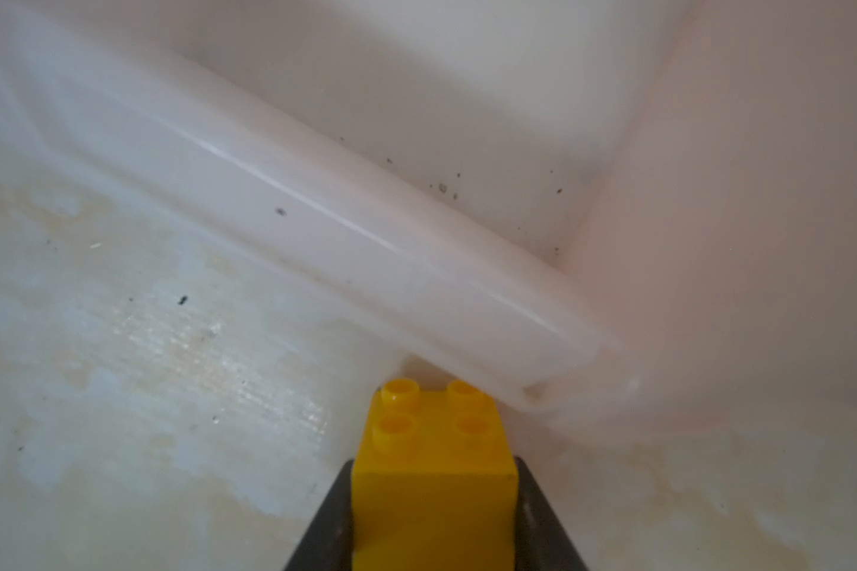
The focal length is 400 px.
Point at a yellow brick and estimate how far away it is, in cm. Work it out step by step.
Location: (435, 470)
Endpoints: (352, 502), (515, 502)
Size in pixels = 515 - 352 = 163 px
Physical size ~ 3.0 cm
Depth = focal length * physical size / size in pixels = 400 * 3.0 / 163 = 7.4 cm
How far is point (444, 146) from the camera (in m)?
0.096
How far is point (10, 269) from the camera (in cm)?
10.0
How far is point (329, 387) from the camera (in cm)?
10.6
